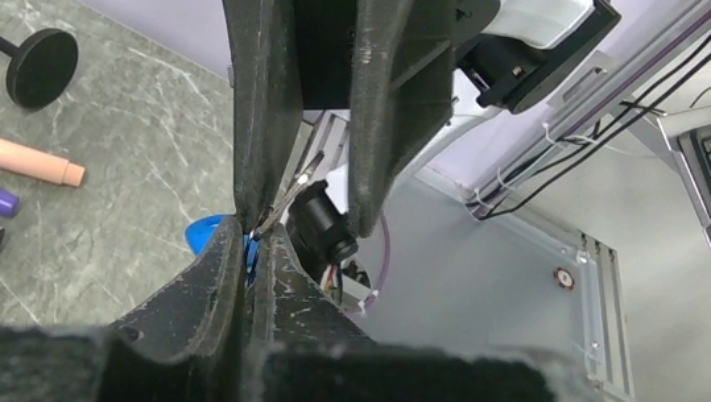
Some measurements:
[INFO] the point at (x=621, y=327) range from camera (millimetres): 982
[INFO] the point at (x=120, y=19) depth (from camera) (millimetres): 878
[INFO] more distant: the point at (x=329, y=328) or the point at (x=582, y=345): point at (x=582, y=345)
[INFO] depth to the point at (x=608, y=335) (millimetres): 954
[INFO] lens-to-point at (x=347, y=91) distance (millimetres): 197
